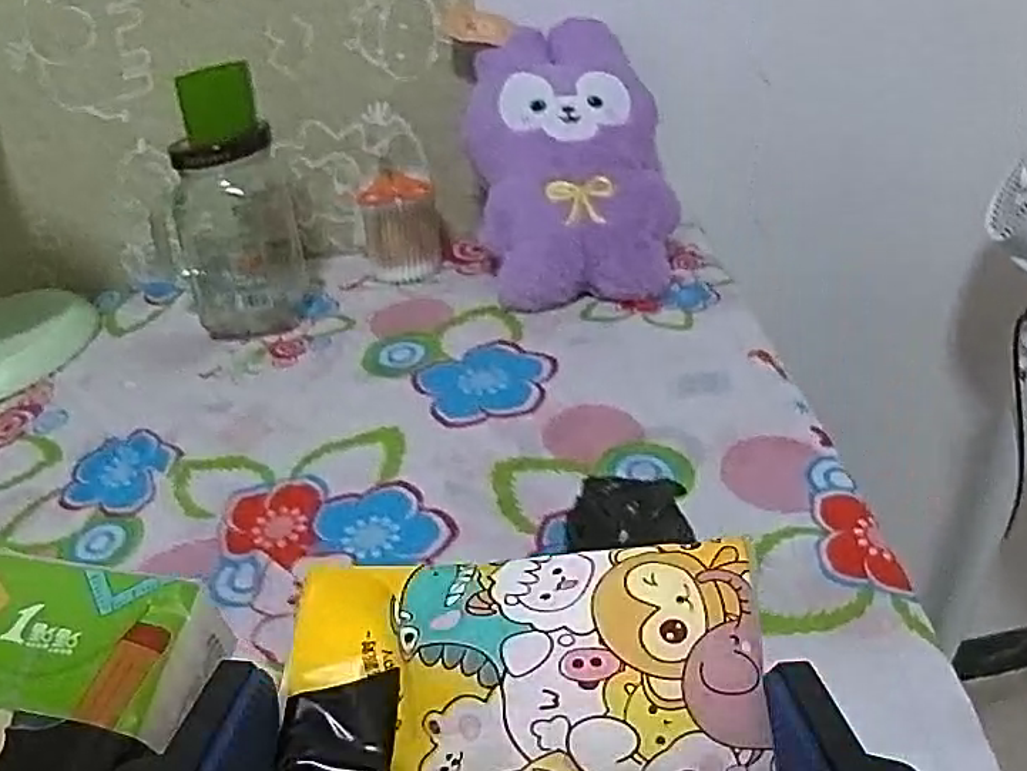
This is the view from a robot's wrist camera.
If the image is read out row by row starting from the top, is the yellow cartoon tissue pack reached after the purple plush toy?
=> yes
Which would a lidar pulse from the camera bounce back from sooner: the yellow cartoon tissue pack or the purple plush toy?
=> the yellow cartoon tissue pack
